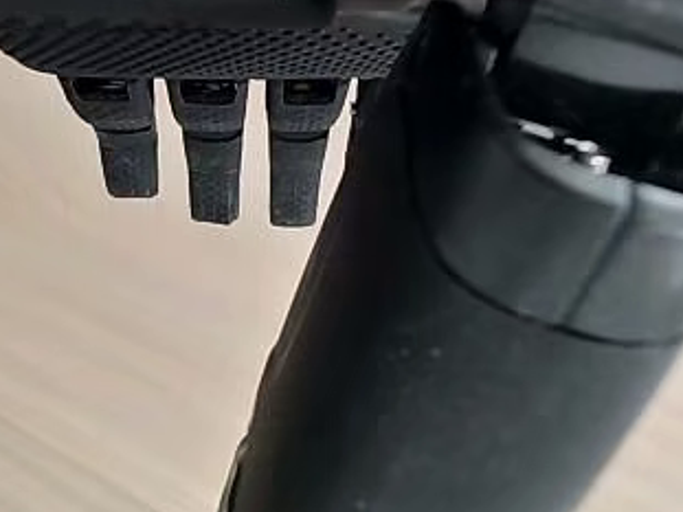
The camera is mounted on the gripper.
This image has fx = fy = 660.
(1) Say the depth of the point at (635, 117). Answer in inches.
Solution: 2.3 inches
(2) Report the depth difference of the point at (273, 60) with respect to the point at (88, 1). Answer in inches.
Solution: 1.4 inches
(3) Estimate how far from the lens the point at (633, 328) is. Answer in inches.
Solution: 2.3 inches
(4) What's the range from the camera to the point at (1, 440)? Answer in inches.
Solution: 25.6 inches
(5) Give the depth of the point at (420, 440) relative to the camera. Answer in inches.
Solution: 2.6 inches
